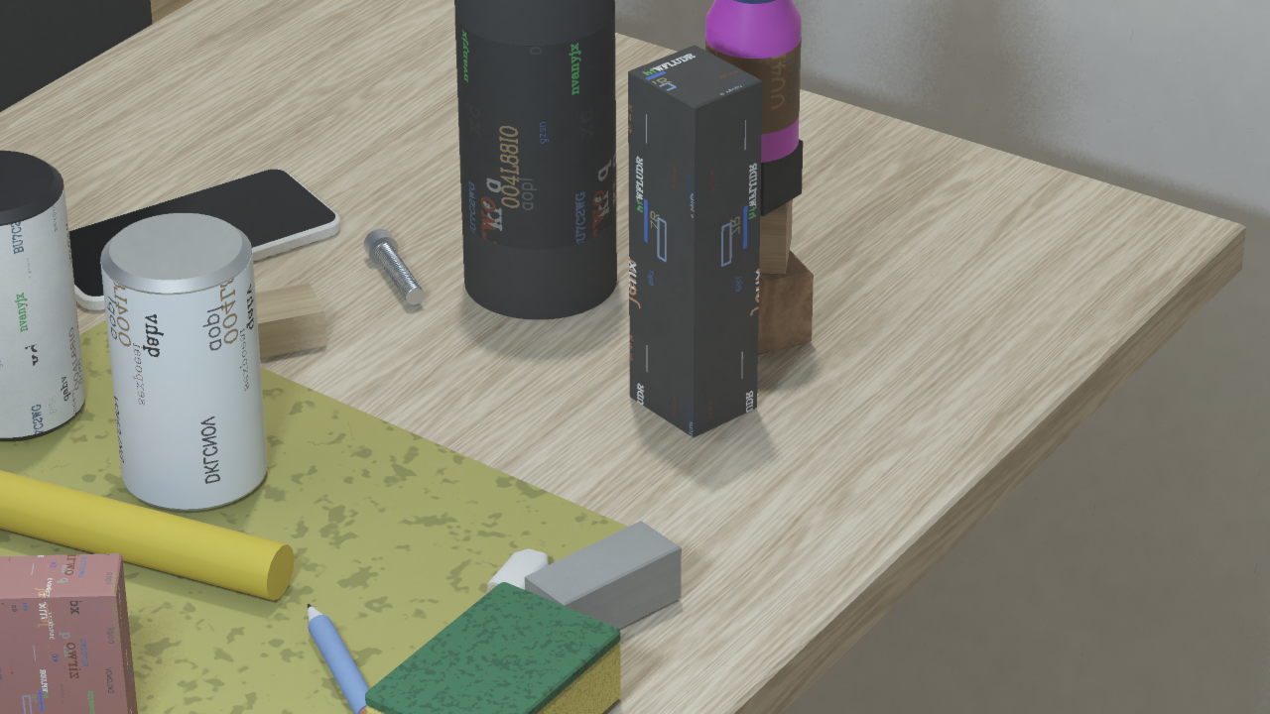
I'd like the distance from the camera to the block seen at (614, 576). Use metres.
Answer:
Approx. 1.51 m
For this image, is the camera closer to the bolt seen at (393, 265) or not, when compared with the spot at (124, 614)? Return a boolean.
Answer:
False
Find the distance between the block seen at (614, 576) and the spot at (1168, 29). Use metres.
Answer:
Approx. 0.56 m
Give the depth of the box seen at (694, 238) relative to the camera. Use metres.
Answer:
Approx. 1.59 m
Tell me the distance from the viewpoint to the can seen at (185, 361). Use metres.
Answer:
Approx. 1.55 m
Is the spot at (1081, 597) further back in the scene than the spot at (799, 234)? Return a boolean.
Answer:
True
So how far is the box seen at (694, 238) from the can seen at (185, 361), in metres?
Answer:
Approx. 0.23 m
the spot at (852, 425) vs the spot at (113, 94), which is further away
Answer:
The spot at (113, 94)
